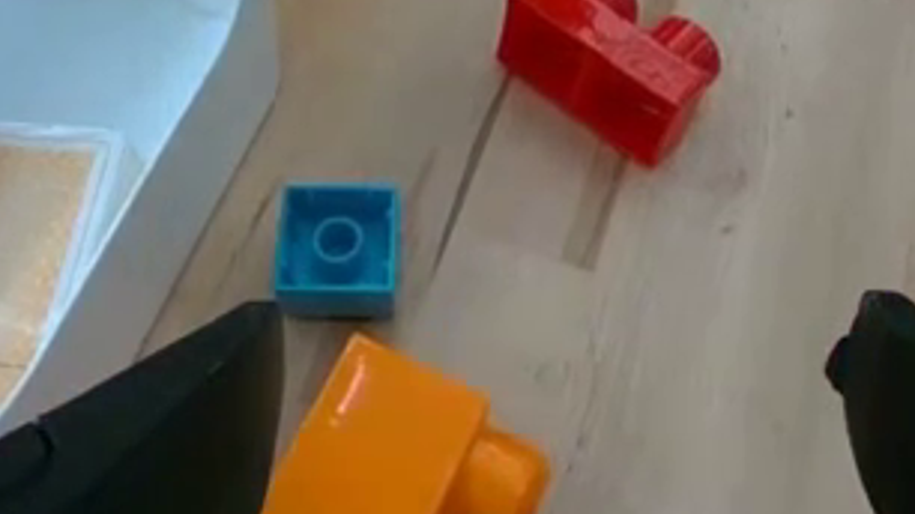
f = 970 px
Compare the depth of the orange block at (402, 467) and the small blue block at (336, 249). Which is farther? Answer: the small blue block
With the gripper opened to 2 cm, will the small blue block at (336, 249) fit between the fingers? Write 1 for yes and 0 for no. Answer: 0
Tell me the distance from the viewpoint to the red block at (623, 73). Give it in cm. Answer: 28.1 cm
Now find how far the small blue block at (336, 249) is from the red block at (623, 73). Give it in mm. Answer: 96 mm
